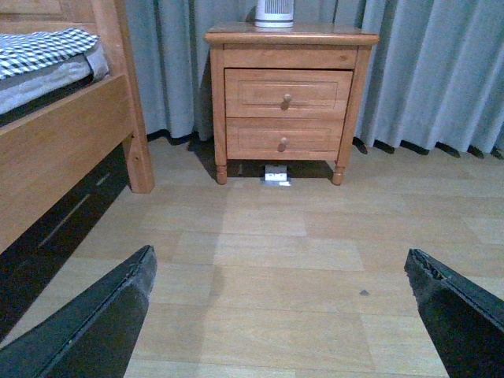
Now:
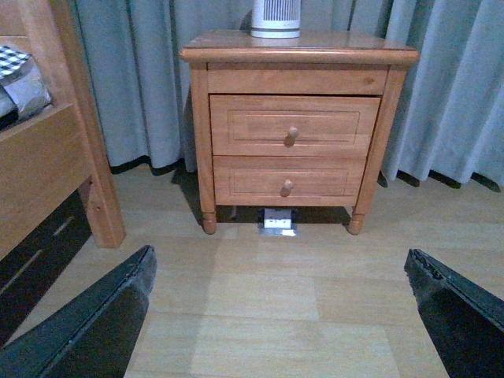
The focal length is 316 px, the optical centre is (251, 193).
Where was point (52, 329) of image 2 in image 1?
on the gripper
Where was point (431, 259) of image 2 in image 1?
on the gripper
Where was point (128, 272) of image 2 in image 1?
on the gripper
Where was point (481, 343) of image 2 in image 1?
on the gripper
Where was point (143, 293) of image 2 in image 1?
on the gripper
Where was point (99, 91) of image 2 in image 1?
hidden
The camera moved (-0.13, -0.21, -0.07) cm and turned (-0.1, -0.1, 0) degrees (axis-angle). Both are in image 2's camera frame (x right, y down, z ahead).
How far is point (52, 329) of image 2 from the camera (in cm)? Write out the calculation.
Match in image 1: it moves with the camera, so can't triangulate
Depth ≈ 6.5 cm
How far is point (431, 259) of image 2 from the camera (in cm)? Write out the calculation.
Match in image 1: it moves with the camera, so can't triangulate
Depth ≈ 9.1 cm
